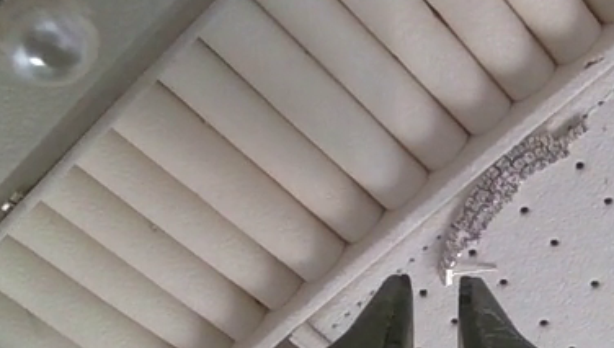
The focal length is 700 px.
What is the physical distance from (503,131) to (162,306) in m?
0.096

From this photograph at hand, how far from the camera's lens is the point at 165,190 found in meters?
0.172

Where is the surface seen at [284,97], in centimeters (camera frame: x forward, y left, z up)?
(16.1, 0.4, 1.7)

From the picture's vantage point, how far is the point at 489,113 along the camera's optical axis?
0.516ft

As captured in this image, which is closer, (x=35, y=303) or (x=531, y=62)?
(x=531, y=62)

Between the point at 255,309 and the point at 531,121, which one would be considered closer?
the point at 531,121

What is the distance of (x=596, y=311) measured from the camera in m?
0.168

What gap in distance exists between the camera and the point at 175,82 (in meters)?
0.164

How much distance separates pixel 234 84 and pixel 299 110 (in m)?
0.015

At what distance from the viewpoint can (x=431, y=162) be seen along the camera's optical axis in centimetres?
16.3

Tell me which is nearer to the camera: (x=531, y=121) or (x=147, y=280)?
(x=531, y=121)

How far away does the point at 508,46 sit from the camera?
151mm

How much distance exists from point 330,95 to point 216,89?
0.025 meters

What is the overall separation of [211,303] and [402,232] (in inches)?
2.10

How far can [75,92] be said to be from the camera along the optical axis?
0.495ft

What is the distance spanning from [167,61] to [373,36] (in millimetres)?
43

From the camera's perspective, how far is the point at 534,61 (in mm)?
151

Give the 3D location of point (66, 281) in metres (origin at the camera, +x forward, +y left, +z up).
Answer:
(0.184, 0.057, -0.027)

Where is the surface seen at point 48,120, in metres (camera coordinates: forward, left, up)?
(0.154, 0.051, 0.011)

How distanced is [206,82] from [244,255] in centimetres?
4.3

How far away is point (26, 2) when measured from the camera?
0.108m
